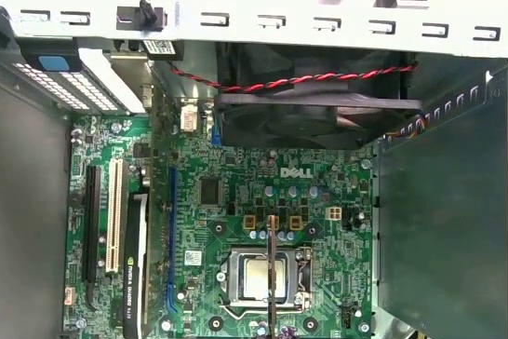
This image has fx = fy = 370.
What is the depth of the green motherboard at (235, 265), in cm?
29.5
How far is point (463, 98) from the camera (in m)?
0.194
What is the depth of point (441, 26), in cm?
14.6
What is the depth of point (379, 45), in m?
0.145
